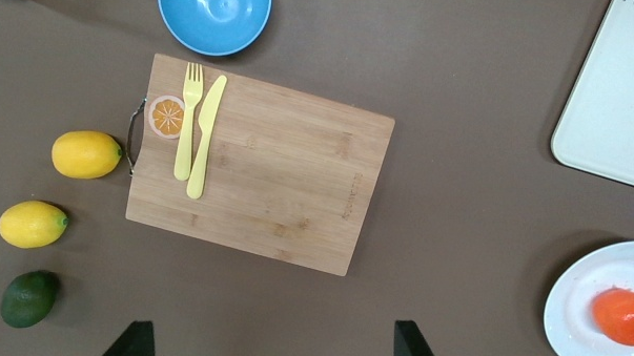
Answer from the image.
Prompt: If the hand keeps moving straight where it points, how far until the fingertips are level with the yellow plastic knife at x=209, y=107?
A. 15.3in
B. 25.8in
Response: A

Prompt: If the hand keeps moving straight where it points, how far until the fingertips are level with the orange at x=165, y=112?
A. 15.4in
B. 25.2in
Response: A

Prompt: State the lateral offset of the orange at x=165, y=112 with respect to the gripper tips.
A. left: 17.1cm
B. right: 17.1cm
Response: A

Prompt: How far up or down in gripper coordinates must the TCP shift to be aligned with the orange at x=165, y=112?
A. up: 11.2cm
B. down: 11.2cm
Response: A

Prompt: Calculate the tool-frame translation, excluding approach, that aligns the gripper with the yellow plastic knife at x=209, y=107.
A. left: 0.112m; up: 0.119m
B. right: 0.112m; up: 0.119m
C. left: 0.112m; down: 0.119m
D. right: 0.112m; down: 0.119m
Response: A

